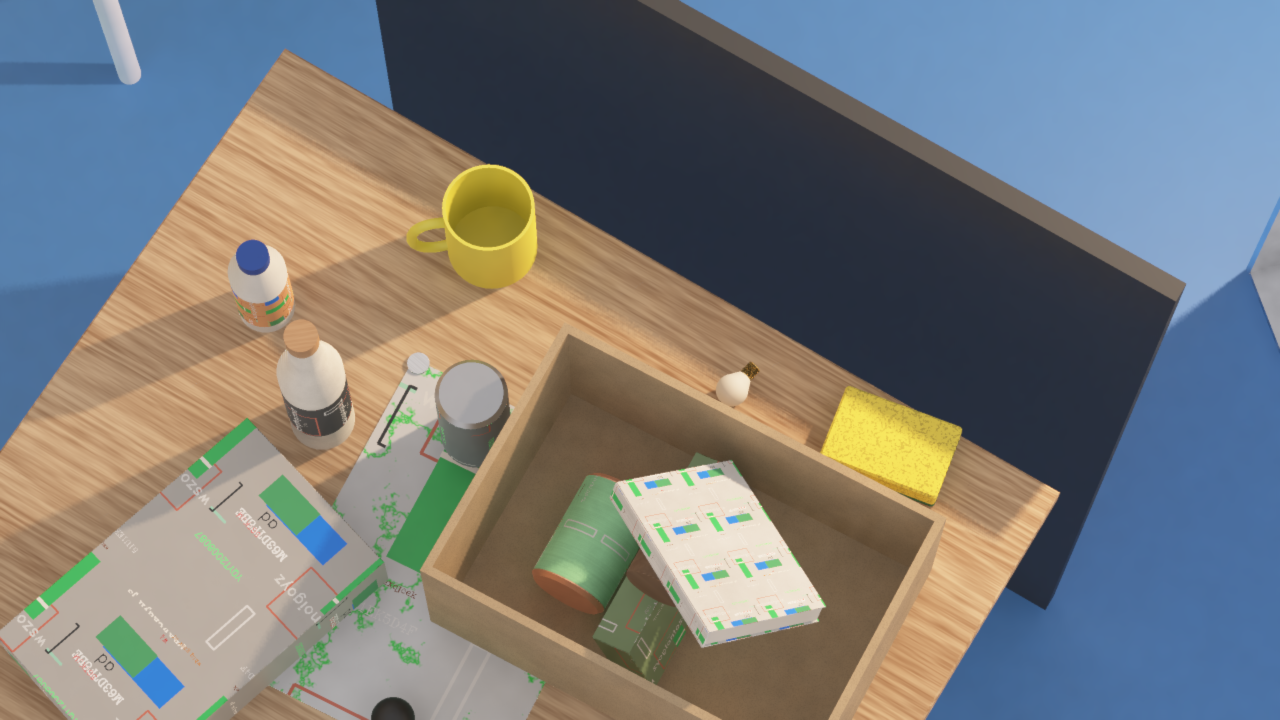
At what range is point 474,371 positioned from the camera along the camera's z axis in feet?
10.362

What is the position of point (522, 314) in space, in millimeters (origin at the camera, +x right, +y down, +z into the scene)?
(-110, -43, 3308)

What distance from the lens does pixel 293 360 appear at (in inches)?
121.26

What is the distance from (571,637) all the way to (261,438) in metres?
0.336

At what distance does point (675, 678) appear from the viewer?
125.51 inches

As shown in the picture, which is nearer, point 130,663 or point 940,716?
point 130,663

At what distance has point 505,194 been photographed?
3305 mm

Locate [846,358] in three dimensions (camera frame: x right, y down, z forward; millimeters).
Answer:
(220, -2, 3753)

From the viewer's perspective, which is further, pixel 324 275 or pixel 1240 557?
pixel 1240 557

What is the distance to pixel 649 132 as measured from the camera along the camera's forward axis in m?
3.502

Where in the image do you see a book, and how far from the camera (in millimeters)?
(717, 553), 3032 millimeters

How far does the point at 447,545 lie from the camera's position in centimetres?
306.7

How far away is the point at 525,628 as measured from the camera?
303.9 centimetres

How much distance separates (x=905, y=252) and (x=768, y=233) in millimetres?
209

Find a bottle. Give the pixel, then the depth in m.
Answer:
(261, 286), 3.205 m

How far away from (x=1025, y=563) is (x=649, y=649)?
0.981 metres

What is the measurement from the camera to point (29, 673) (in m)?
3.142

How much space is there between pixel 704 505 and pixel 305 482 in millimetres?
380

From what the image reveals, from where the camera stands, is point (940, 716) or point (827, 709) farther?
point (940, 716)
